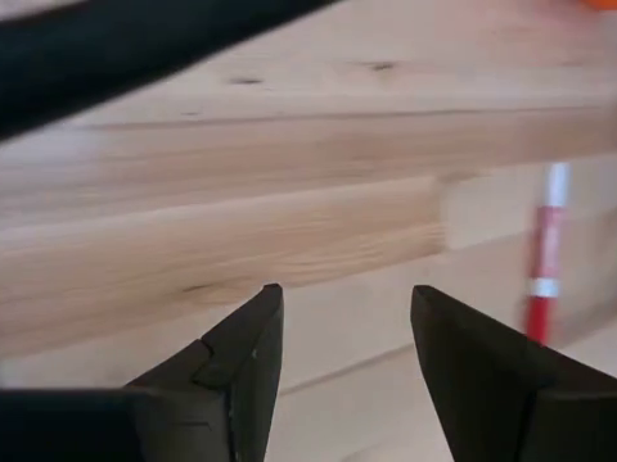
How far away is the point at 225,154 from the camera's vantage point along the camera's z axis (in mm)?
176

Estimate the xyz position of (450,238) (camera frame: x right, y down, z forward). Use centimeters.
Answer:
(8.0, 0.4, 23.5)

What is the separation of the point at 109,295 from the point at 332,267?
0.096 metres

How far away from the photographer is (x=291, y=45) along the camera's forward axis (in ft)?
0.625

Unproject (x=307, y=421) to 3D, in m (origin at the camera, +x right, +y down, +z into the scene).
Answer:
(0.000, 0.088, 0.191)

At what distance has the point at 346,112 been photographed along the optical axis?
0.668ft

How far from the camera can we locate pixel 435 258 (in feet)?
0.752

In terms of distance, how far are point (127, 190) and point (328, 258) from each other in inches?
3.61

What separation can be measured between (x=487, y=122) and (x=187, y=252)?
0.632ft

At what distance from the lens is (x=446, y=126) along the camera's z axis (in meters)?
0.235

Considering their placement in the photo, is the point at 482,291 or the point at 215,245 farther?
the point at 482,291

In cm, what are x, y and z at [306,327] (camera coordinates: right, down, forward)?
(-0.1, 4.5, 19.2)

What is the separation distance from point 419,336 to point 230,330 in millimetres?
48

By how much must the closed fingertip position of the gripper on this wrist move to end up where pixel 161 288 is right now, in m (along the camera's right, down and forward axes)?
(-0.069, 0.002, 0.053)

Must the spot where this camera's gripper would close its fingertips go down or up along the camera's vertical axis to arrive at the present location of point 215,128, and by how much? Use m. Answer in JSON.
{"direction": "up", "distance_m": 0.063}

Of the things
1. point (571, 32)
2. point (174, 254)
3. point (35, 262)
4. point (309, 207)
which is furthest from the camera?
point (571, 32)

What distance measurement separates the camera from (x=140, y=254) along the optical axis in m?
0.159

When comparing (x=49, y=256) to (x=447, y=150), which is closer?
(x=49, y=256)

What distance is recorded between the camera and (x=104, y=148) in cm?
15.4

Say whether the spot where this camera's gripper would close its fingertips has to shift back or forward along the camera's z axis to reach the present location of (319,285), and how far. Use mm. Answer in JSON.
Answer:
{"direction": "forward", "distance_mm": 86}

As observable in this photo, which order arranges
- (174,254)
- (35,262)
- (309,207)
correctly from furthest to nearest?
(309,207)
(174,254)
(35,262)

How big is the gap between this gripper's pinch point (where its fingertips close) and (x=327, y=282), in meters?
0.088

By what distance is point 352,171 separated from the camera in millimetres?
205

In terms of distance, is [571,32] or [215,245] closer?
[215,245]

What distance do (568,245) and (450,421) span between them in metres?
0.255

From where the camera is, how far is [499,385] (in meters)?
0.067

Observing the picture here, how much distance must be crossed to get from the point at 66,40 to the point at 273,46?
0.081m
